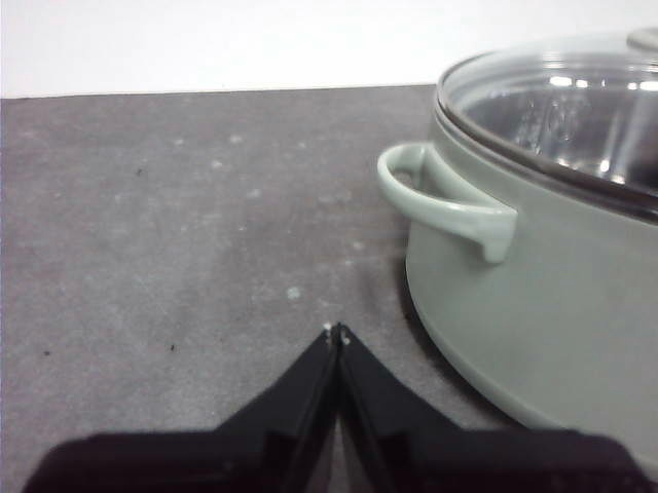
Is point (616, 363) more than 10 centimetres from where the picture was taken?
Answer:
yes
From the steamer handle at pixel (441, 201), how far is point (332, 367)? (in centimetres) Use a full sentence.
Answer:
The steamer handle at pixel (441, 201) and point (332, 367) sit about 9.5 centimetres from each other.
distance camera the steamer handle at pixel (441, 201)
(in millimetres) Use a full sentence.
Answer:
The z-distance from the camera to the steamer handle at pixel (441, 201) is 181 millimetres.
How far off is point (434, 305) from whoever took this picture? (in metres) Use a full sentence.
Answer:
Point (434, 305) has a depth from the camera of 0.242 metres.
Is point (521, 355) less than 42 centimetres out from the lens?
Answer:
yes
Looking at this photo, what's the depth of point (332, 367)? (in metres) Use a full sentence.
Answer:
In camera coordinates, point (332, 367) has a depth of 0.108 metres.
